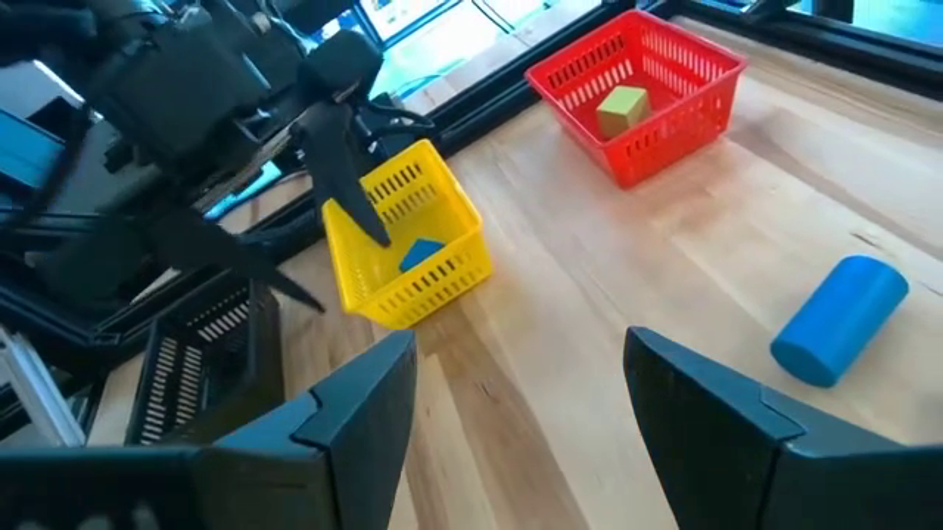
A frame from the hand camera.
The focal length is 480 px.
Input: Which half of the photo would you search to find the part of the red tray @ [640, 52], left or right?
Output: Right.
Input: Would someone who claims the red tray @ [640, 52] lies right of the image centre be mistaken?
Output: No.
